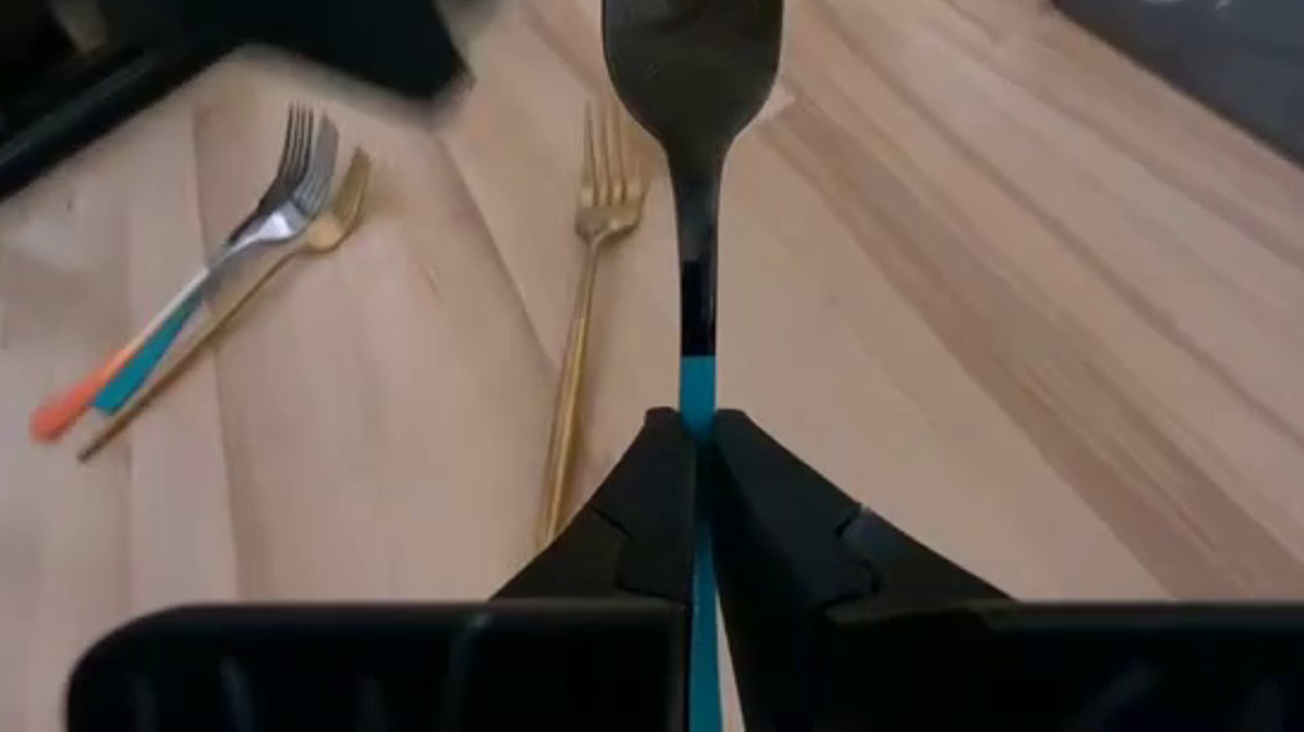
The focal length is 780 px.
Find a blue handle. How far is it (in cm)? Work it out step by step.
Location: (139, 369)
Endpoints: (102, 409), (197, 305)
Apparent size = √((197 - 102)² + (409 - 305)²) = 141 px
Actual size ≈ 6.2 cm
Distance from the camera = focal length × actual size / apparent size = 780 × 6.2 / 141 = 34.3 cm
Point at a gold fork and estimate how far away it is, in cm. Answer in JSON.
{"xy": [611, 194], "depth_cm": 31.1}
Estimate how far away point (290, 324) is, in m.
0.34
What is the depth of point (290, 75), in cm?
45.8
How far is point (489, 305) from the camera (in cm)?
30.7
